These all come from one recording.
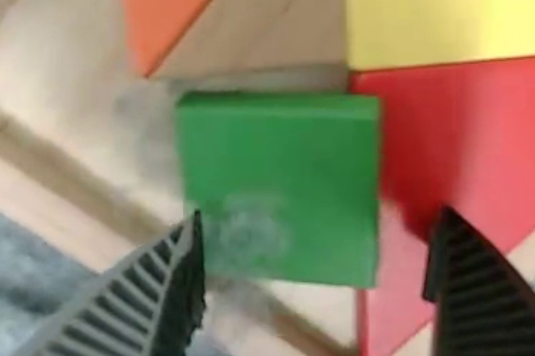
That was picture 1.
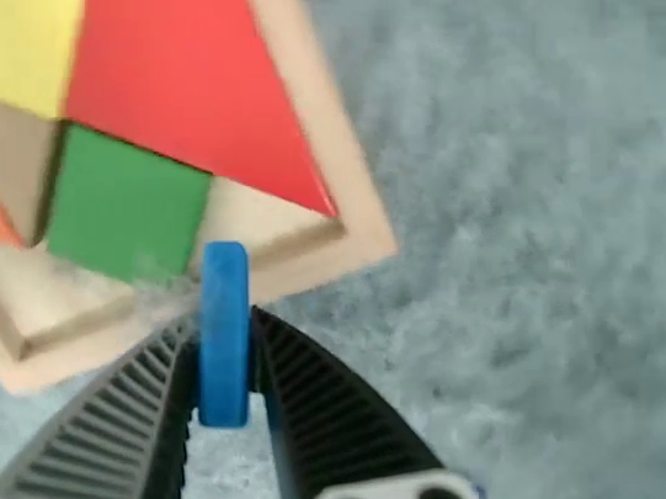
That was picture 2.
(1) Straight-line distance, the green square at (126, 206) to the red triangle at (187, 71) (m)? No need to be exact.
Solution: about 0.04m
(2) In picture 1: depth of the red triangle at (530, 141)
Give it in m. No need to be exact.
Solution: about 0.12m
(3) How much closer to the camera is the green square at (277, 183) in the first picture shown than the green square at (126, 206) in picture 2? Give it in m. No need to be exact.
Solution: 0.02m
